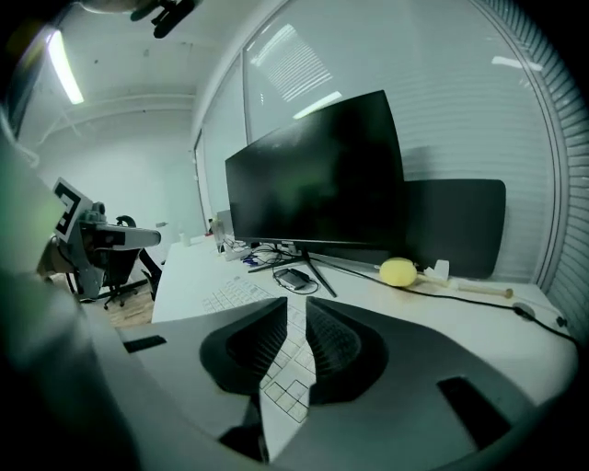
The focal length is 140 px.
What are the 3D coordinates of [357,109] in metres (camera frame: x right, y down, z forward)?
(0.145, -0.276, 0.245)

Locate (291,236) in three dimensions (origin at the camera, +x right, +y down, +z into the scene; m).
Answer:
(-0.010, 0.022, 0.421)

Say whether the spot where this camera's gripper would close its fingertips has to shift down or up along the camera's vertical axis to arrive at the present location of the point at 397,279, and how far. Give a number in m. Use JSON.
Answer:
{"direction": "down", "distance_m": 0.064}

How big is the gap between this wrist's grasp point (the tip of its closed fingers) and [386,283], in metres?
0.330

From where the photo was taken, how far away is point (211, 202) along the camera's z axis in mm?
1782

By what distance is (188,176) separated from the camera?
234.4cm

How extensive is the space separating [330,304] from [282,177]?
1.236 feet

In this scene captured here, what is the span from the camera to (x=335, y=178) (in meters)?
0.314

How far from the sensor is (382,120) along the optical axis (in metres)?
0.223

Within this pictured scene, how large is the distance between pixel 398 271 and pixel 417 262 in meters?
0.089

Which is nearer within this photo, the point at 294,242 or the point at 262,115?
the point at 294,242

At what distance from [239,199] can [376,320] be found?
1.872 feet

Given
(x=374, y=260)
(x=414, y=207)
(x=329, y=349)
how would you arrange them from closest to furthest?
(x=329, y=349) < (x=414, y=207) < (x=374, y=260)

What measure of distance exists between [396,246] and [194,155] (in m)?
3.497

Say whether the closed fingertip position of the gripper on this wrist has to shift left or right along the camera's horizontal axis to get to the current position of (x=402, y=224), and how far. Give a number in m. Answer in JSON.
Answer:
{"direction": "right", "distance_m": 0.234}

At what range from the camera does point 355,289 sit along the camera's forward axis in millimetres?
322

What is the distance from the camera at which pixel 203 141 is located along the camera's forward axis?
66.30 inches

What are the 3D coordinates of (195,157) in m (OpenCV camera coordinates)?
(-2.080, -1.513, 2.371)

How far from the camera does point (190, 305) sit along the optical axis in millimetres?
325

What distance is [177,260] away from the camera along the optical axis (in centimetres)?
74.5

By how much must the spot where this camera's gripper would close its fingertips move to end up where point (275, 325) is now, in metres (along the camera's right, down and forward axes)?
(-0.006, 0.015, -0.020)

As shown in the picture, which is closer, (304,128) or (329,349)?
(329,349)

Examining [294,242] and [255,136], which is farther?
[255,136]

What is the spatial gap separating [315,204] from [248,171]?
292 millimetres

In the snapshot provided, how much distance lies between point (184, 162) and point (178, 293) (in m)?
3.097

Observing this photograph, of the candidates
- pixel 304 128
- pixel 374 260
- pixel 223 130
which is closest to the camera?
pixel 304 128

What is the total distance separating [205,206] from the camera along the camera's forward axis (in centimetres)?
230.4
